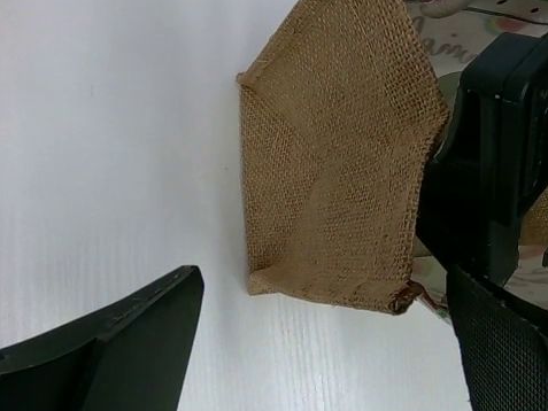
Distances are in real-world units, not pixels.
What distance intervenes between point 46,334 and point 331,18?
14.8cm

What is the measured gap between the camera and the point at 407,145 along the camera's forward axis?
16.2cm

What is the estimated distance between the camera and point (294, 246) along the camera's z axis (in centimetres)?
24.4

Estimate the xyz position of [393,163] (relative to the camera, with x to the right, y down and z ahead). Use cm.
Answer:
(4.5, -1.6, 16.7)

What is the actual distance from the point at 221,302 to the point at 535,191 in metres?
0.192

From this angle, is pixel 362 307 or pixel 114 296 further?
pixel 114 296

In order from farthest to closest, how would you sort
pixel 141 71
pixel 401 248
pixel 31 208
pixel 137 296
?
pixel 141 71, pixel 31 208, pixel 401 248, pixel 137 296

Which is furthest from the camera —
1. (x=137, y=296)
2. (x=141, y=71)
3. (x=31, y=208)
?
(x=141, y=71)

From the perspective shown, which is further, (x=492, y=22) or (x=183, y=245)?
(x=183, y=245)

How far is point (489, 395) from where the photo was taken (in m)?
0.104

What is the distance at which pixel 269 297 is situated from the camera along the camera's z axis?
11.06 inches

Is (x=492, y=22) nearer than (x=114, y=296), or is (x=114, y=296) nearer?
(x=492, y=22)

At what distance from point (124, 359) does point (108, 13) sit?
238 millimetres

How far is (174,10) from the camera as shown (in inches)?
11.24

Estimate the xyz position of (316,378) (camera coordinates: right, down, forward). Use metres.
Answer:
(0.027, 0.111, 0.284)

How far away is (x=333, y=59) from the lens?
192 millimetres

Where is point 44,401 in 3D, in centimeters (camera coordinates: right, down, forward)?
(-3.5, 3.0, 7.1)

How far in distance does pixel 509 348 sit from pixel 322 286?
3.89 inches

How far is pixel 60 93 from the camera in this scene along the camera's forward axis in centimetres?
26.1

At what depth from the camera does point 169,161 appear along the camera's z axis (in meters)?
0.274

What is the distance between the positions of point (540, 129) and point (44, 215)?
23.9 centimetres

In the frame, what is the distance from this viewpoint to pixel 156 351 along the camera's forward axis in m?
0.114

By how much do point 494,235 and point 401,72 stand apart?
0.067 metres
